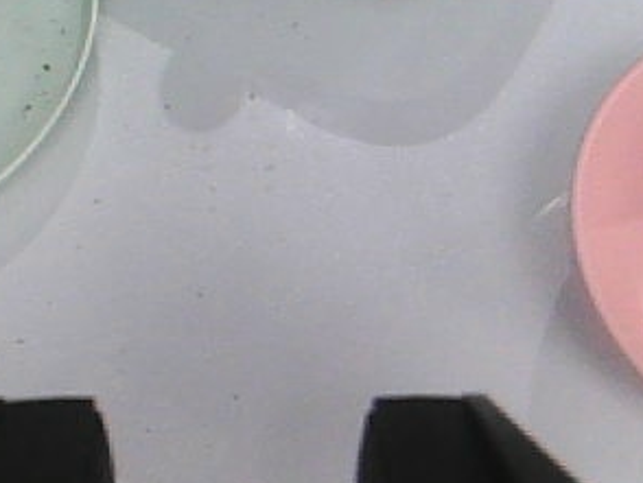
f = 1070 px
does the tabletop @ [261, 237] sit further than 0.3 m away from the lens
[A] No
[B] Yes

B

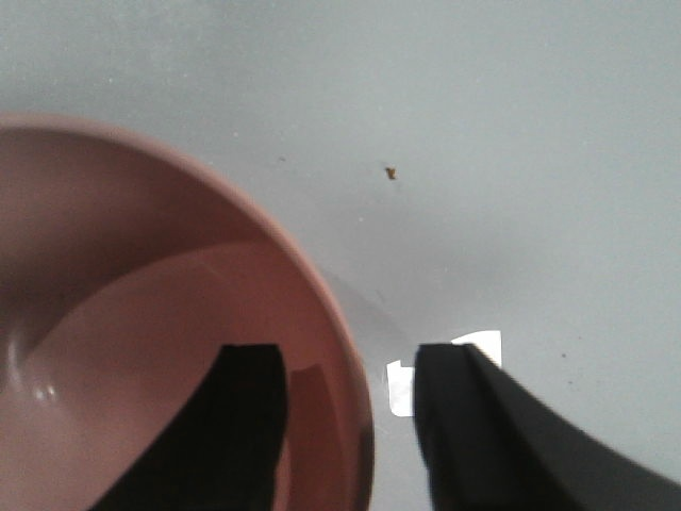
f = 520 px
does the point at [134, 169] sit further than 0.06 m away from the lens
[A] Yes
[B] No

A

